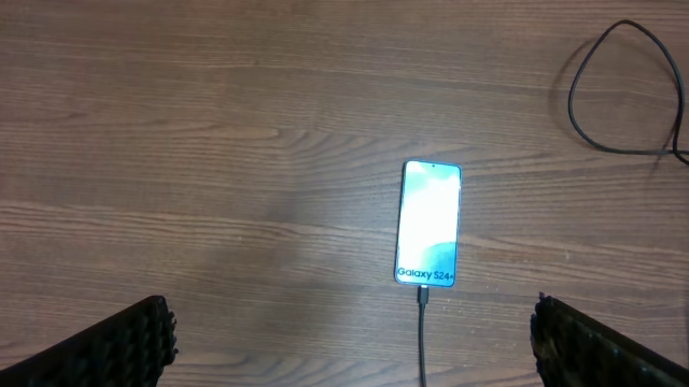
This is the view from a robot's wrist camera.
The phone lies to the gripper's right.
Along the tool axis, the phone sits beyond the tool tip by thirty-one centimetres.
